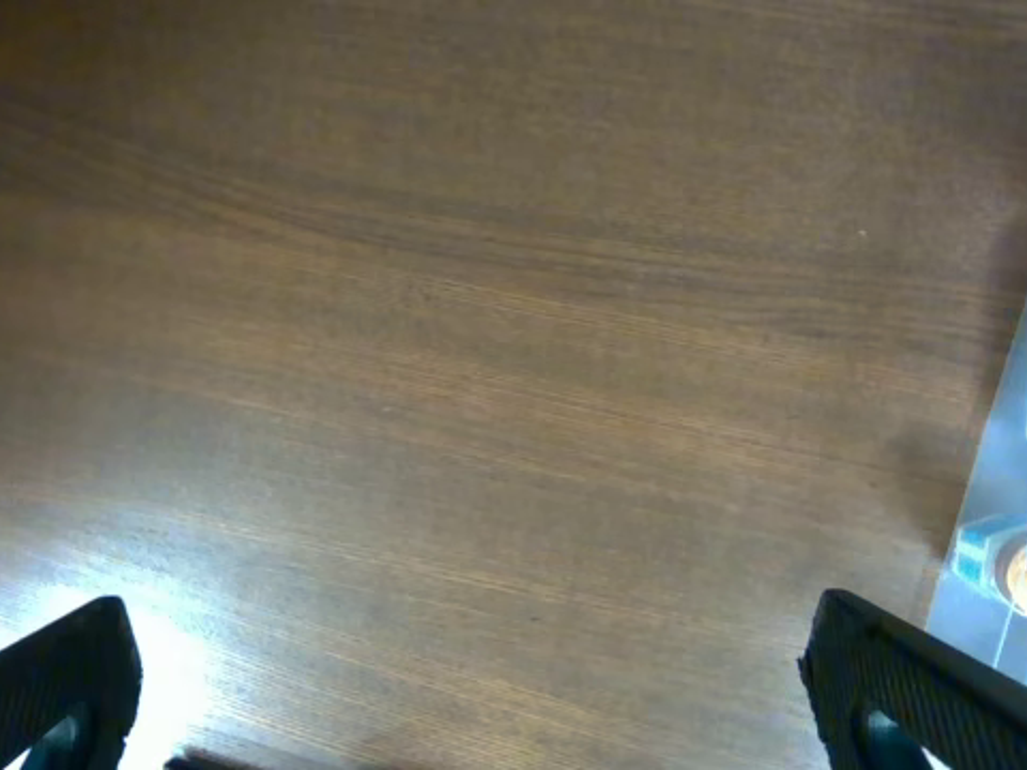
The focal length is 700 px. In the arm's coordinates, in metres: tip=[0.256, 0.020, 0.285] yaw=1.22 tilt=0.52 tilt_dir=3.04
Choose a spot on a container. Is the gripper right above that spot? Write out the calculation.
Container: pixel (1008, 463)
Where the gripper would land: (550, 469)
Error right in the picture ~ 0.231 m
Error up in the picture ~ 0.010 m
Picture right, in the arm's axes = (cos(yaw), sin(yaw)) = (cos(1.22), sin(1.22)) = (0.344, 0.939)
Picture up, in the arm's axes = (-sin(yaw), cos(yaw)) = (-0.939, 0.344)
Move = error right * picture right + error up * picture up = 0.231 * (0.344, 0.939) + 0.010 * (-0.939, 0.344) = (0.070, 0.220) m
Goal = tip + move = (0.256, 0.020) + (0.070, 0.220) = (0.326, 0.240) m
Distance to move = sqrt(0.070**2 + 0.220**2) = 0.231 m
Lined up (within 0.02 m)? 0.231 >= 0.02, so no
